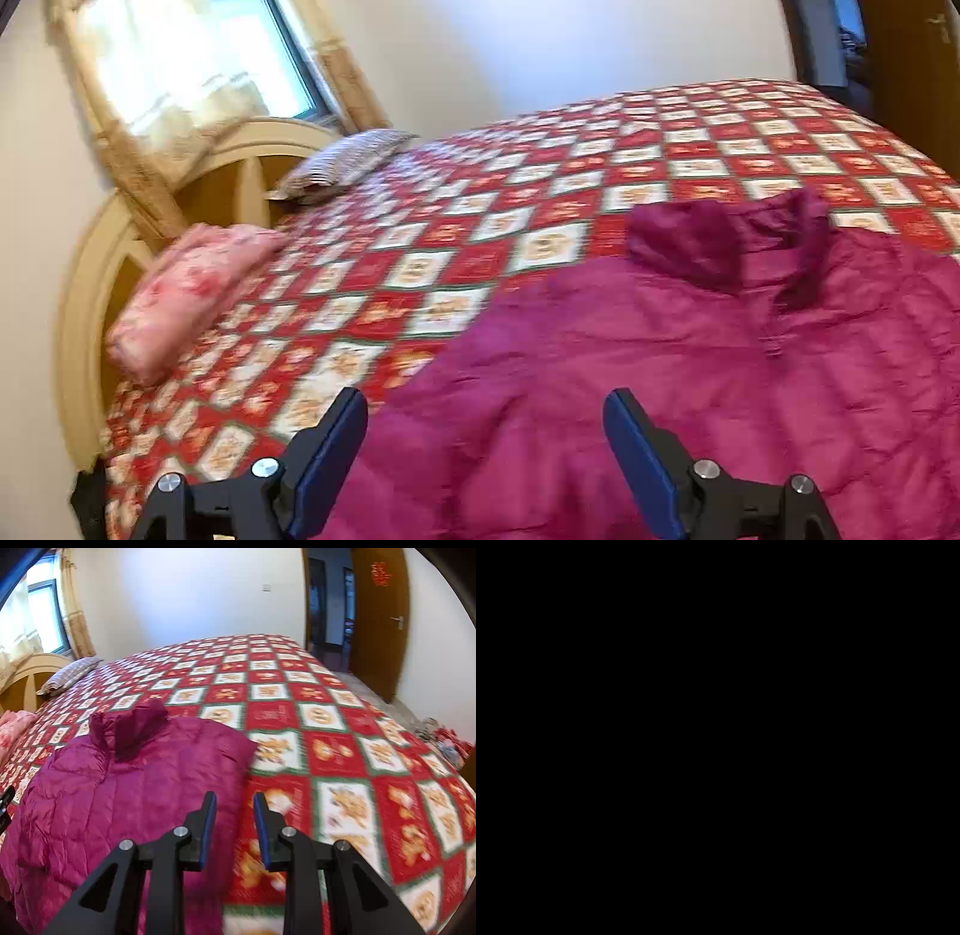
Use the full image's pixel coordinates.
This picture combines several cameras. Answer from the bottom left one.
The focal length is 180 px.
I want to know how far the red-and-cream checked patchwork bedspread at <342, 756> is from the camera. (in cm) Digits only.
23.2
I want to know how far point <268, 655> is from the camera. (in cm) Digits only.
59.4
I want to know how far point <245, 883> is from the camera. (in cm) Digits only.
13.6
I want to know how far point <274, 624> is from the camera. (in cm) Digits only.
164.9
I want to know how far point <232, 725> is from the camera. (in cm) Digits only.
31.1
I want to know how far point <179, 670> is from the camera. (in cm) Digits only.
57.2
